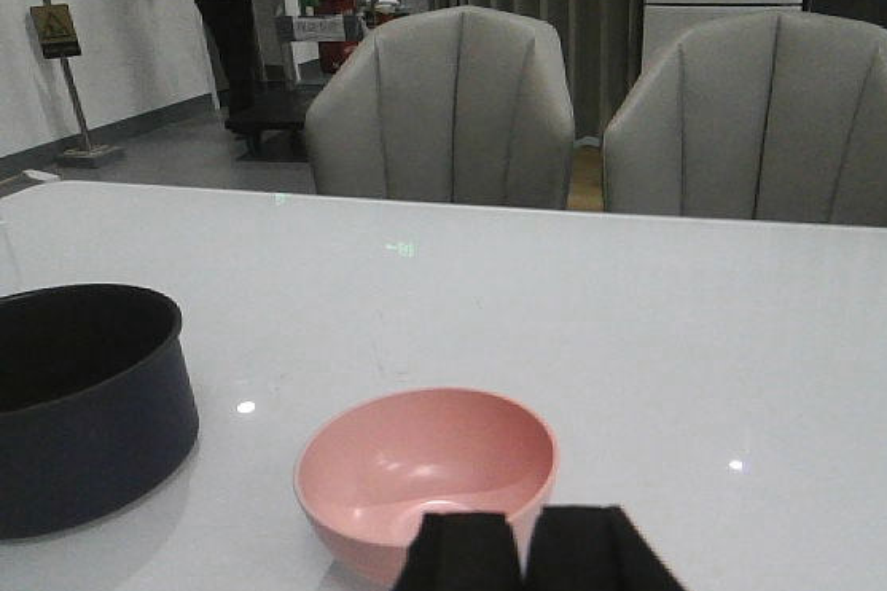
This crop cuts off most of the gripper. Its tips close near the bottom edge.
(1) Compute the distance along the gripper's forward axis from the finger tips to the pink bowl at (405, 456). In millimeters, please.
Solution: Roughly 308 mm.
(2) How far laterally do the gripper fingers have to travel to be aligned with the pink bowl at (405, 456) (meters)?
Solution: Left: 0.063 m.
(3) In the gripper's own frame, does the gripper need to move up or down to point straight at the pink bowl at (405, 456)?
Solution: Down.
